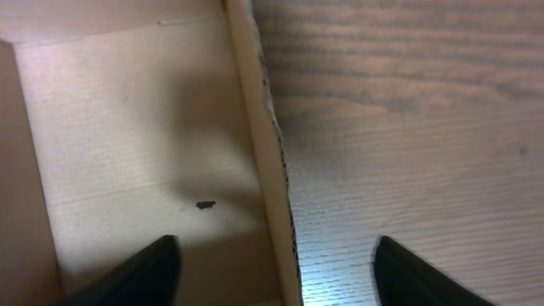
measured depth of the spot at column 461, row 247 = 18.5 cm
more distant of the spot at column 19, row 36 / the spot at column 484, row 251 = the spot at column 484, row 251
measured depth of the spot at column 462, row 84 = 18.7 cm
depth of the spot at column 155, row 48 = 17.2 cm
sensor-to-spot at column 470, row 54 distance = 18.7 cm
